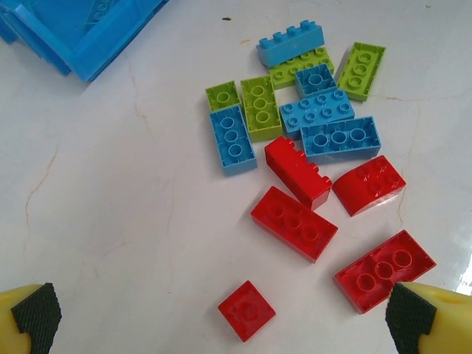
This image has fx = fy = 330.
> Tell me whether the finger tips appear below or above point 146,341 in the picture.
above
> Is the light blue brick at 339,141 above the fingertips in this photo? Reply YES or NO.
YES
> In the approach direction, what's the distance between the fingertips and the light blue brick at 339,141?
~21.6 centimeters
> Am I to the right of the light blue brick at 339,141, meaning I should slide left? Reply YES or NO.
NO
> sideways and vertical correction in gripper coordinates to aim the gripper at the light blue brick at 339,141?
10.9 centimeters right; 2.9 centimeters down
